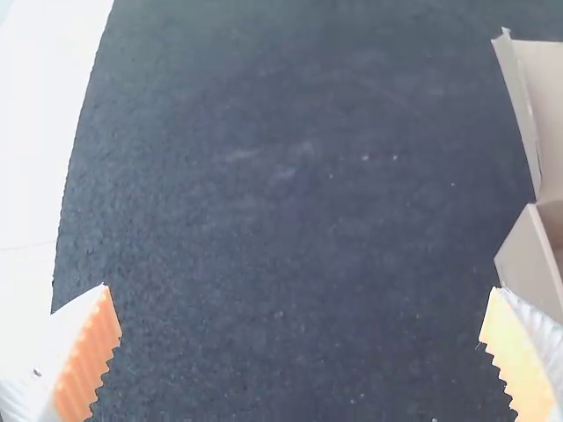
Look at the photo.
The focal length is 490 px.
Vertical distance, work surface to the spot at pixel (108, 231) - 0.0 cm
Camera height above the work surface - 34.2 cm
